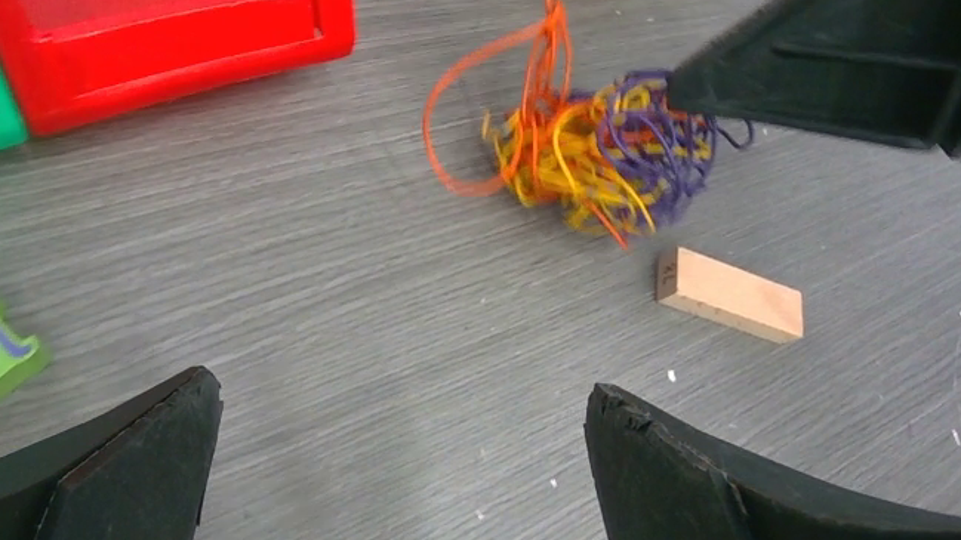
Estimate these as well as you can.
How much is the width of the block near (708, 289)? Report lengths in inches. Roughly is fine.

~1 in

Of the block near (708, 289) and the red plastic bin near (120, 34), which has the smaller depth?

the red plastic bin

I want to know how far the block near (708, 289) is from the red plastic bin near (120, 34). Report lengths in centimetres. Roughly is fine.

~26 cm

